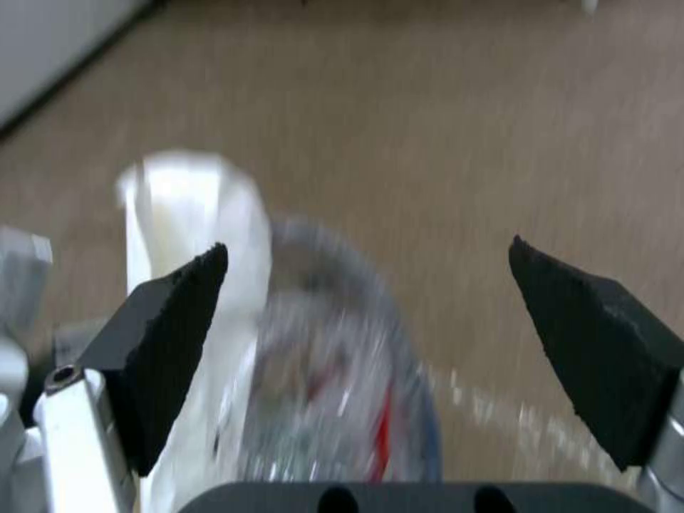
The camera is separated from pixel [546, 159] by 0.745 m.
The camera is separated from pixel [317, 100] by 1.073 m.
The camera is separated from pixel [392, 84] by 1.016 m.
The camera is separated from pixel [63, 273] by 0.957 m.
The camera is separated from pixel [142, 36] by 1.755 m.
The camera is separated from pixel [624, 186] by 0.667 m.
